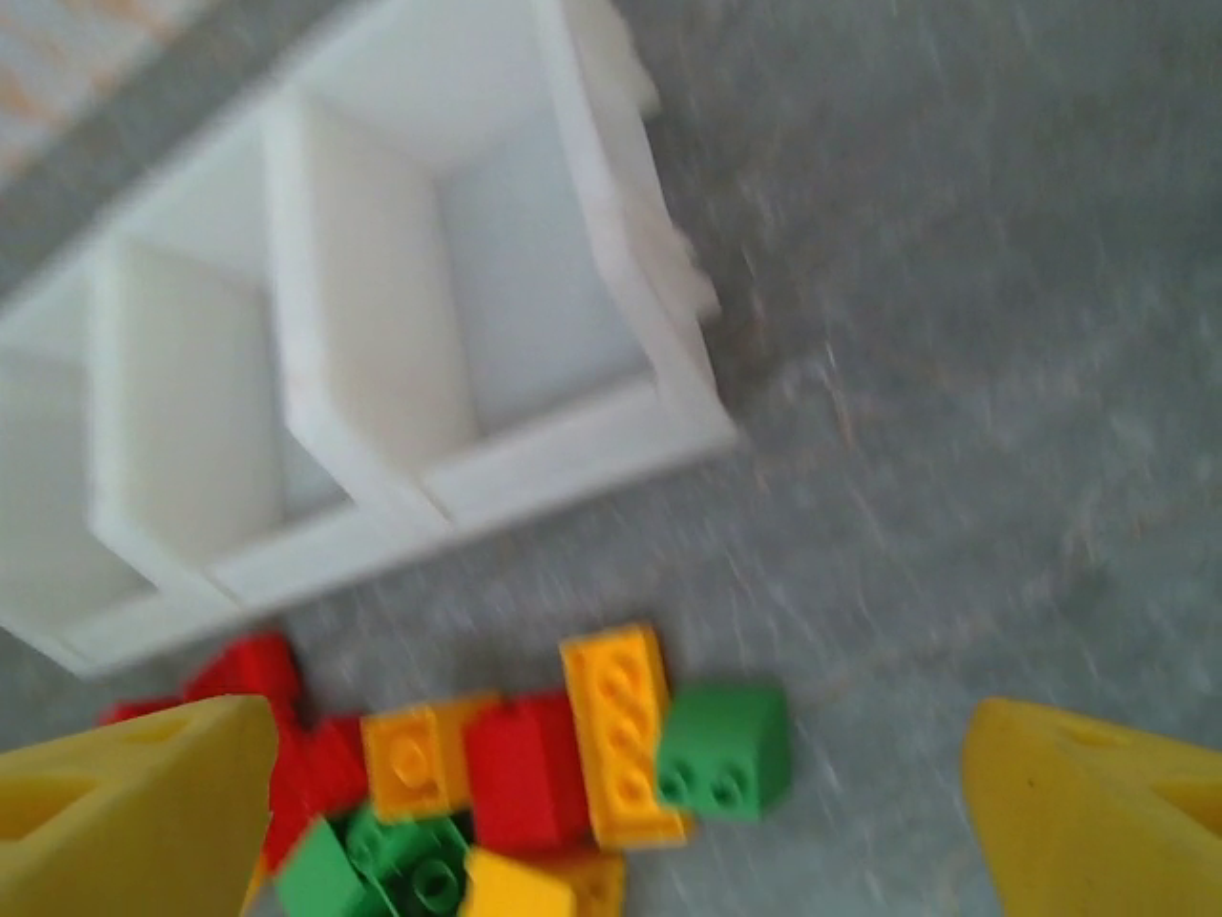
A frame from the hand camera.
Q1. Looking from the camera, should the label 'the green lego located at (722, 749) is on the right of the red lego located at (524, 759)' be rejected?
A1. No.

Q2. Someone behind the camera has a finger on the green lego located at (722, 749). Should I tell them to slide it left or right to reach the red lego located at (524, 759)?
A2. Left.

